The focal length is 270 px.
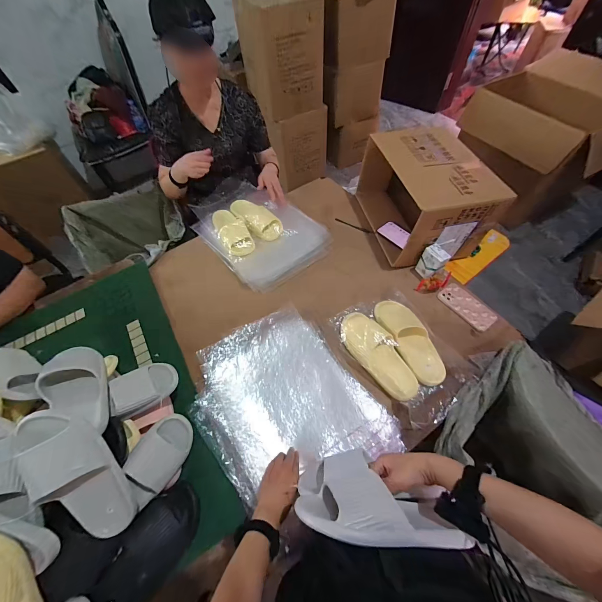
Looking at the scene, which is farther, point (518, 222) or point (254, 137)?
point (518, 222)

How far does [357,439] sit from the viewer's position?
60.2 cm

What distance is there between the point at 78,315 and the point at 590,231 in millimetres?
2313

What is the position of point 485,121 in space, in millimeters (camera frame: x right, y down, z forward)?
(973, -951, 1410)

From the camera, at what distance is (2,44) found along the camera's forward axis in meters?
1.355

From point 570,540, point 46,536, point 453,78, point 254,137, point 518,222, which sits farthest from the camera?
point 453,78

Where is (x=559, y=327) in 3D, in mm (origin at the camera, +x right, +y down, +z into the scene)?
(1241, 127, 1280)

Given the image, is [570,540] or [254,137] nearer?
[570,540]

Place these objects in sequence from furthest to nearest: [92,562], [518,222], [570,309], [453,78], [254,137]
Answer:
[453,78]
[518,222]
[570,309]
[254,137]
[92,562]

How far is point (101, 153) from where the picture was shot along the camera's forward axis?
5.313 ft

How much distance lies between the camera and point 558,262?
1475 millimetres

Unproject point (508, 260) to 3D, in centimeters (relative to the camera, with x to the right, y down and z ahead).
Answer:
(114.1, -22.5, 146.3)

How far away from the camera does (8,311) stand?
828 millimetres

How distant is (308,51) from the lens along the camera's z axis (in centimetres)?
139.2

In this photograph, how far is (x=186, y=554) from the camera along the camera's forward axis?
0.541 meters

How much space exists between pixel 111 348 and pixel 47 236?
1.537 meters

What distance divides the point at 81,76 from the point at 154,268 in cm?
155.5

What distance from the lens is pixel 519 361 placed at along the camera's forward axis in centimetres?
62.7

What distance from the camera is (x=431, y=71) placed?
2.026 metres

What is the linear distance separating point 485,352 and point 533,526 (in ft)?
1.485

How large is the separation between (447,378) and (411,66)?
8.283 feet

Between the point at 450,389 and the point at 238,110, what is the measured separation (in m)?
1.155

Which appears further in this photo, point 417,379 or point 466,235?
point 466,235
